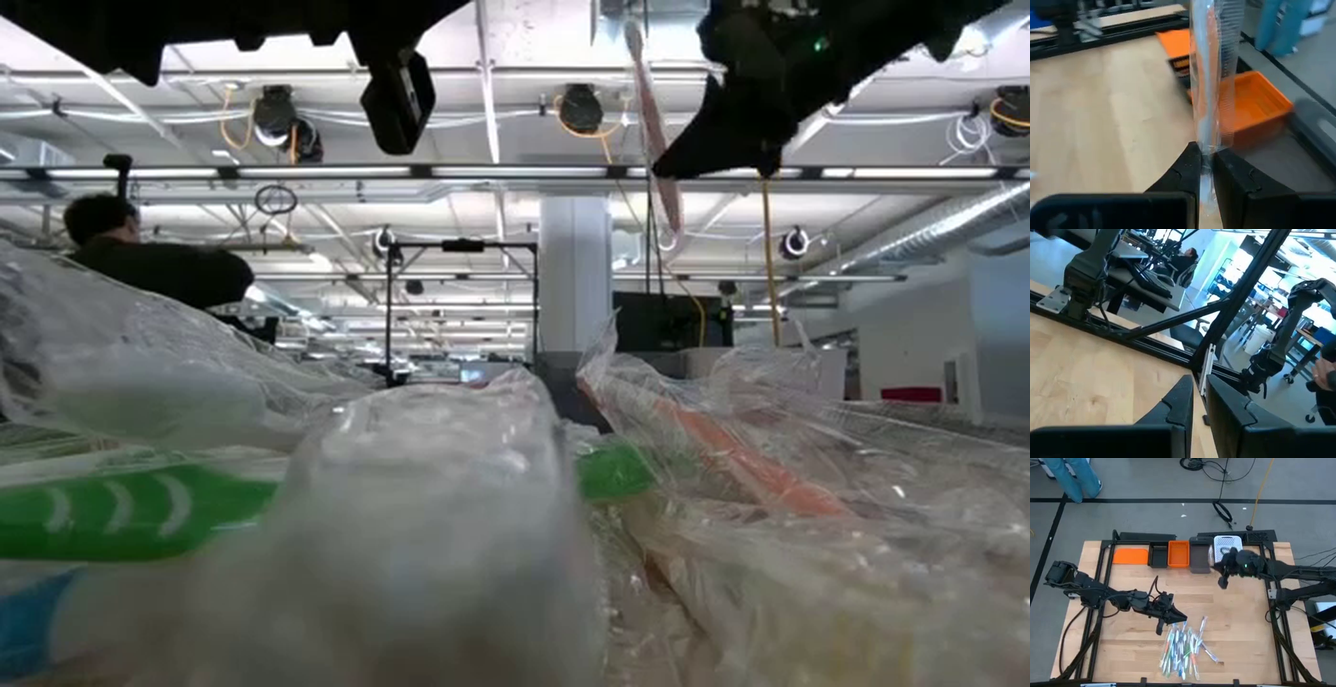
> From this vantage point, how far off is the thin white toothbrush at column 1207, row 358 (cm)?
Approximately 58.7 cm
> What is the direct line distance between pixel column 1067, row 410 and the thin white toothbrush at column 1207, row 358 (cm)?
Approximately 37.4 cm
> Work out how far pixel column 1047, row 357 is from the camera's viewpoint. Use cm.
Approximately 38.2 cm
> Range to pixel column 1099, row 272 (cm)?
Approximately 46.6 cm
